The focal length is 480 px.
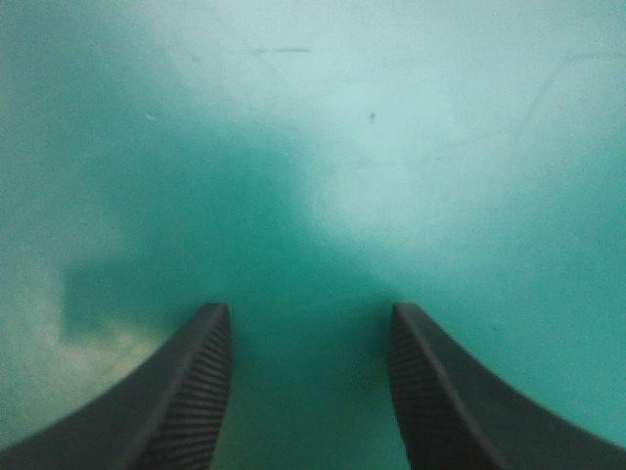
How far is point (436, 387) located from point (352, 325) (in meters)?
0.037

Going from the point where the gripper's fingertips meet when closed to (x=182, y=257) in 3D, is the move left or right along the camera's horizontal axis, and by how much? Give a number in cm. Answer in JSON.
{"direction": "left", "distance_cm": 3.1}

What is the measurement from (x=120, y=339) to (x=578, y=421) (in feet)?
0.389

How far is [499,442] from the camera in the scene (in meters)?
0.064

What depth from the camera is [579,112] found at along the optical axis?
0.112 metres

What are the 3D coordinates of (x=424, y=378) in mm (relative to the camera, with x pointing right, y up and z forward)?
(22, -32, 92)

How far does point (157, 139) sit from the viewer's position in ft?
0.352

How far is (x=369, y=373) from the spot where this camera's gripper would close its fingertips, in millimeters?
16

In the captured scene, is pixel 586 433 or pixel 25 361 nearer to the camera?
pixel 586 433

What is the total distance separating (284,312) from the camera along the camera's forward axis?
117mm

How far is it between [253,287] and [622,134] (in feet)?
0.306

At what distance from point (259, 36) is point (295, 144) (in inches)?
0.95

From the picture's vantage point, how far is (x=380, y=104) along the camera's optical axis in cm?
10.7

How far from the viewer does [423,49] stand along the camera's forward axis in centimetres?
10.6

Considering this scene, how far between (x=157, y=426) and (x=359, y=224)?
60mm

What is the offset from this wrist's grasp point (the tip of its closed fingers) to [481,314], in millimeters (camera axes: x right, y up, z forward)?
(41, 6, 1)

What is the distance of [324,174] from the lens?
0.358ft

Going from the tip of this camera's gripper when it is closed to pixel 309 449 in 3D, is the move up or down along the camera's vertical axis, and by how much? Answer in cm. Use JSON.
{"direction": "down", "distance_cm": 2.9}

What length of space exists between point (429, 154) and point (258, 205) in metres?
0.041

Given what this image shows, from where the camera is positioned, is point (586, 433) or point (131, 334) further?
point (131, 334)

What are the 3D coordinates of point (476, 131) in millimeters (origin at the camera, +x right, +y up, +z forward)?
(38, 18, 110)

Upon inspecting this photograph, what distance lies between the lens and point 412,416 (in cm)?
10.0

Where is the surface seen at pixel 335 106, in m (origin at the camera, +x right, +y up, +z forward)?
(0.006, 0.023, 0.107)

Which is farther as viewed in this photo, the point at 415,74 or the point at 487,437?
the point at 415,74

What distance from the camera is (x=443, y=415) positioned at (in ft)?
0.264
